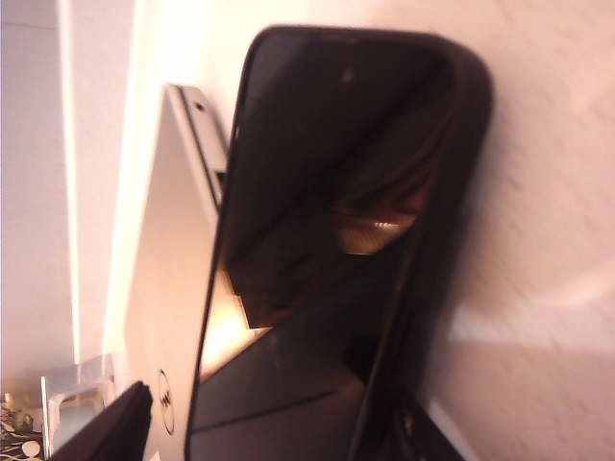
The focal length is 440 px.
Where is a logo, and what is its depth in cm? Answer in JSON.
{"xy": [165, 399], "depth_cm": 23.7}
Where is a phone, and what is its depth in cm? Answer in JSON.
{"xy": [359, 127], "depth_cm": 8.6}
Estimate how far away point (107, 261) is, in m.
0.646
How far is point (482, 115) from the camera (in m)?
0.073
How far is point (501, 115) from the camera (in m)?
0.075
